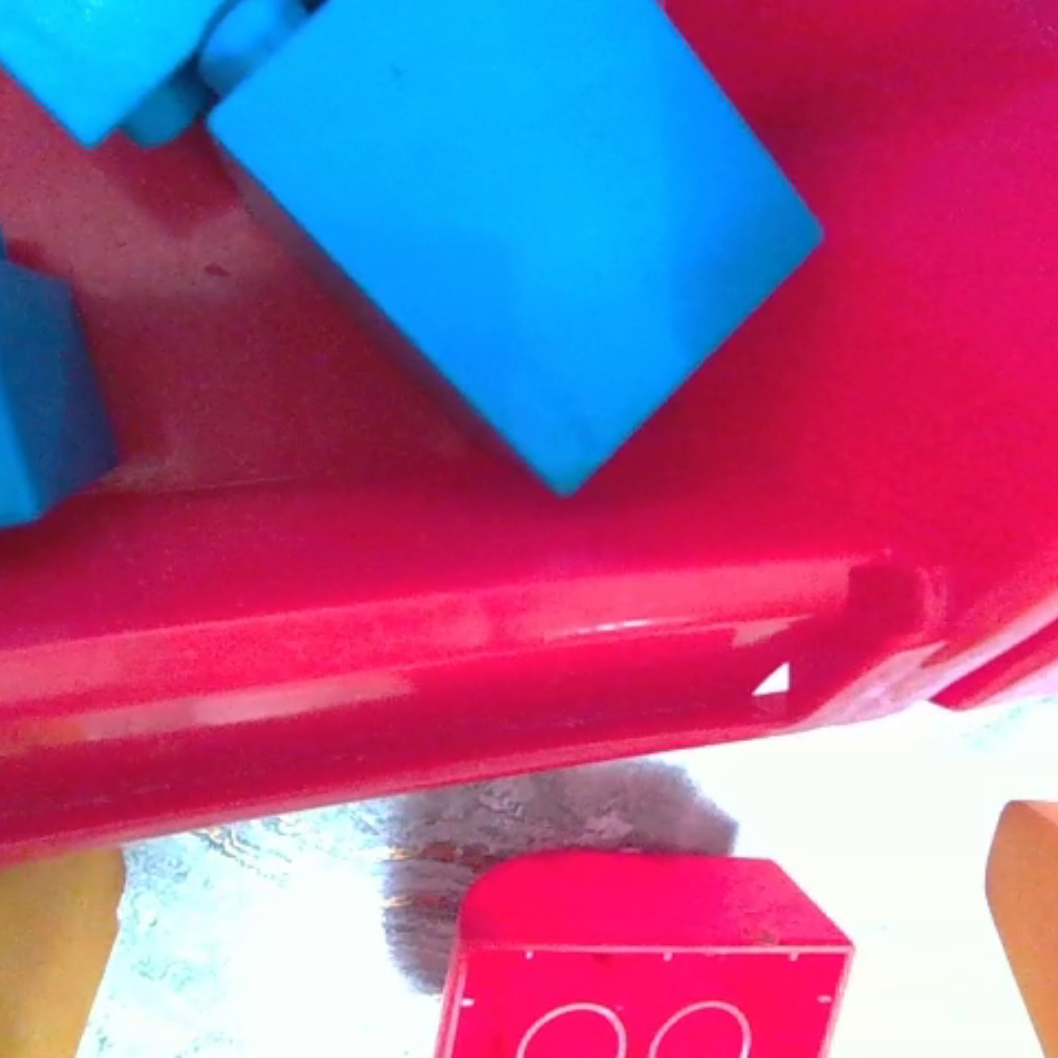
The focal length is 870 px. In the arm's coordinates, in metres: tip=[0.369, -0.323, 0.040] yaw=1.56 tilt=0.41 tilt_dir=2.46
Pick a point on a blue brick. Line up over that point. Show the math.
Blue brick: pixel (534, 177)
Spot straight below the gripper: (508, 781)
Gap right in the picture ≈ -0.007 m, after correcting for the viewing angle (in raw pixels, the point is right of the landing spot)
Gap up in the picture ≈ 0.065 m
Picture right, in the arm's axes = (cos(yaw), sin(yaw)) = (cos(1.56), sin(1.56)) = (0.011, 1.000)
Picture up, in the arm's axes = (-sin(yaw), cos(yaw)) = (-1.000, 0.011)
Move = gap right × picture right + gap up × picture up = -0.007 × (0.011, 1.000) + 0.065 × (-1.000, 0.011) = (-0.065, -0.006) m
Goal = tip + move = (0.369, -0.323) + (-0.065, -0.006) = (0.304, -0.329) m
Distance to move = √((-0.065)² + (-0.006)²) = 0.065 m
Lined up already (within 0.02 m)? 0.065 ≥ 0.02, so no
